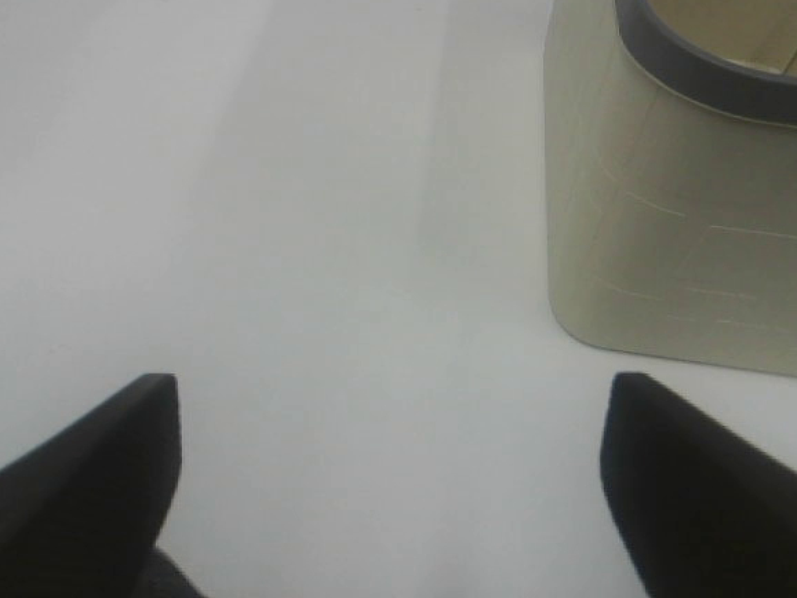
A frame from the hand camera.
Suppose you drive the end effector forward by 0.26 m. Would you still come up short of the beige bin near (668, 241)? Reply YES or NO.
NO
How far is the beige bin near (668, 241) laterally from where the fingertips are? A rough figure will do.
0.13 m to the right
